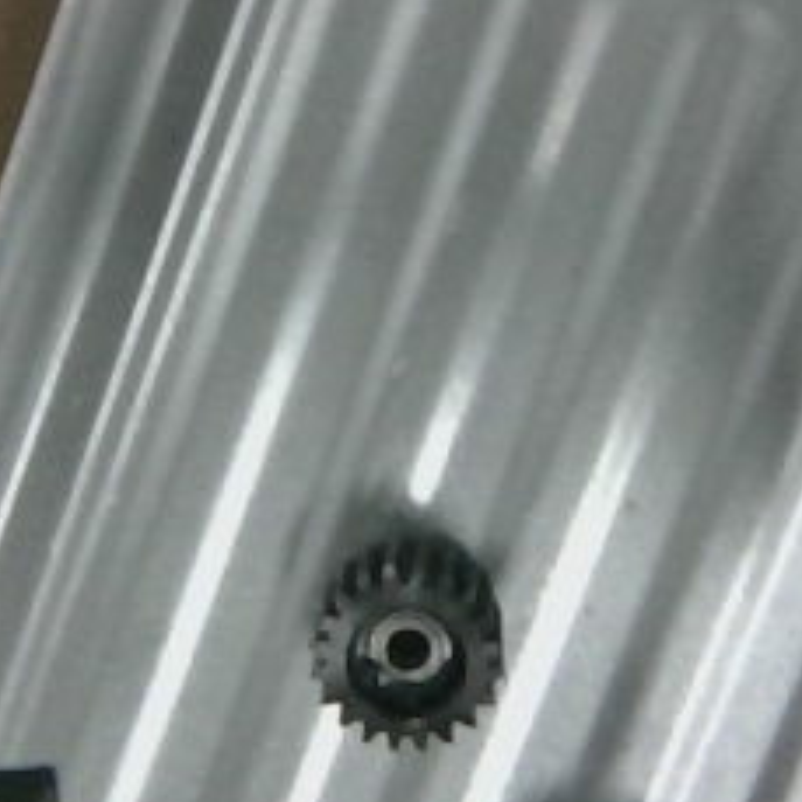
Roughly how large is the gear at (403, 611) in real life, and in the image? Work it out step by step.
Physical span ≈ 2.2 cm
Opposite edges: (396, 537), (416, 743)
Span in the image = √((416 - 396)² + (743 - 537)²) = 207 px
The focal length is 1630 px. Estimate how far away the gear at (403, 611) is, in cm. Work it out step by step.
Distance = focal length × physical span / span in the image = 1630 × 2.2 / 207 = 17.3 cm
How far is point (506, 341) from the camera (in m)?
0.186
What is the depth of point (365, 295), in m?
0.186
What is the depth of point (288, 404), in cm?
18.7
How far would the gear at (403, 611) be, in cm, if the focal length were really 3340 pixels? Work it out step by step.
Distance = focal length × physical span / span in the image = 3340 × 2.2 / 207 = 35.5 cm
